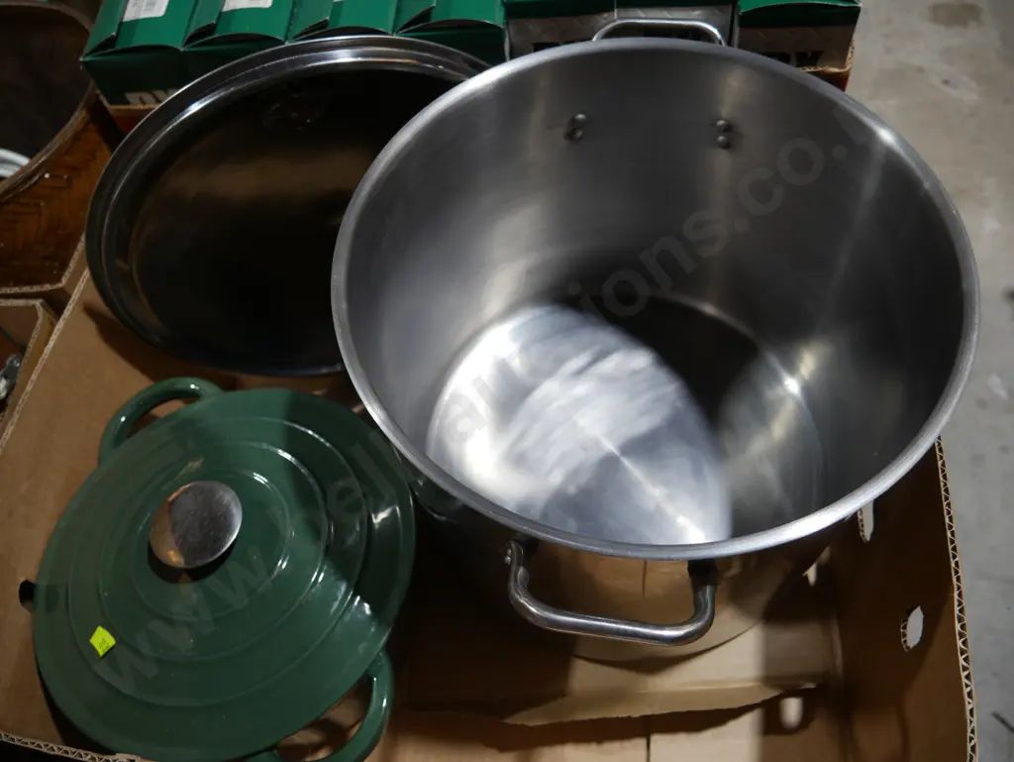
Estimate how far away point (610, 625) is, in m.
0.370
